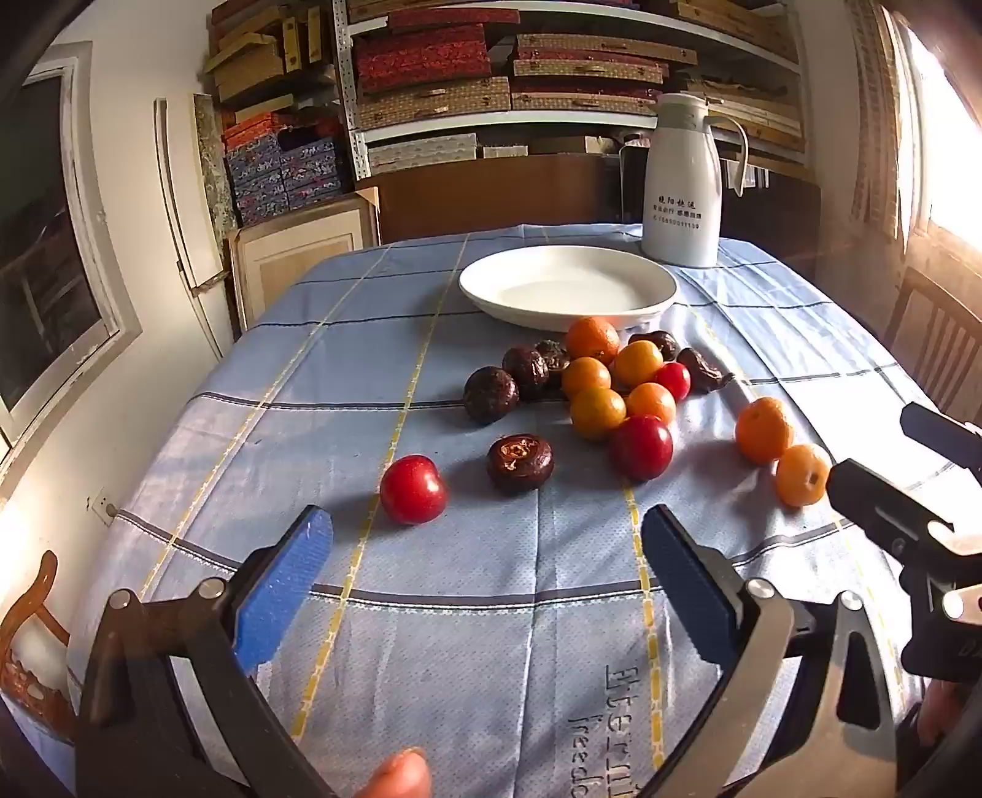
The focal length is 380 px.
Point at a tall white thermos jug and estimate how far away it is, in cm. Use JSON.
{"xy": [683, 181], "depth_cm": 45.0}
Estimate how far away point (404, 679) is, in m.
0.135
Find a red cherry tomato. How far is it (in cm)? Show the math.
Position in the image: (410, 491)
Endpoints: (397, 460), (425, 522)
Size in pixels = sqrt((425 - 397)**2 + (522 - 460)**2) = 68 px
Actual size ~ 3.7 cm
Distance = focal length * actual size / size in pixels = 380 * 3.7 / 68 = 20.7 cm
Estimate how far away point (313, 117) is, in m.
1.189
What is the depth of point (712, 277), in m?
0.489
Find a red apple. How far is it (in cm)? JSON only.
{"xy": [642, 447], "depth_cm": 20.7}
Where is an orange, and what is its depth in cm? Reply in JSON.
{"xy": [765, 433], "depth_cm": 19.8}
